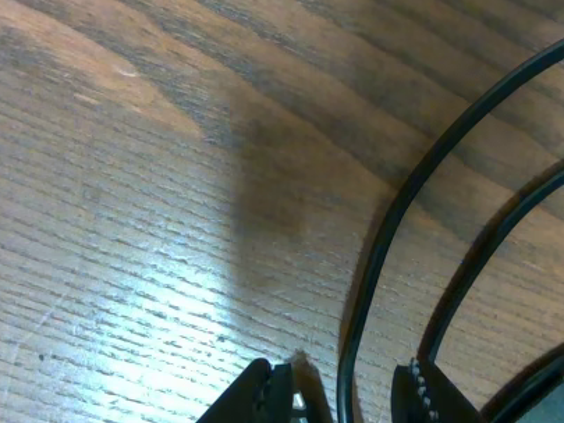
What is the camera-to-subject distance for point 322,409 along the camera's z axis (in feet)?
0.452

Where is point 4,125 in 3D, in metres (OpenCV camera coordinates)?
(-0.073, -0.023, 0.131)

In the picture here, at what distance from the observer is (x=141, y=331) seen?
0.448 ft

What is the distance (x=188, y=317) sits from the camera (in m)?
0.136

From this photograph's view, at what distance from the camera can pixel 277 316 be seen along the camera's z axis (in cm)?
13.5

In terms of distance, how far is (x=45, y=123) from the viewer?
13.1cm

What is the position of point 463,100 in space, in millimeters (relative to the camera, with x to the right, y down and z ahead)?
(53, -32, 126)

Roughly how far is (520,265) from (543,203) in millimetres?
20

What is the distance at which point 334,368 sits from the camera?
136 mm

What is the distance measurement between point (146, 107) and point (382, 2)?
71 mm

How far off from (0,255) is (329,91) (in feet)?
0.333

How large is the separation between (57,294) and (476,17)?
143 millimetres

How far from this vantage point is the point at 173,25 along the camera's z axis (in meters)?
0.127

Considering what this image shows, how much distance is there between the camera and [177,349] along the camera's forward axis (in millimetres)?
137

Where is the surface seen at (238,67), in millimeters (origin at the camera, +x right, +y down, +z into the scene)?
(-11, -39, 128)

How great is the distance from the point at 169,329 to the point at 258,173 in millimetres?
52

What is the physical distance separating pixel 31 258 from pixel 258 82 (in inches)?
3.13

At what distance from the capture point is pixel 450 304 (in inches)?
5.23
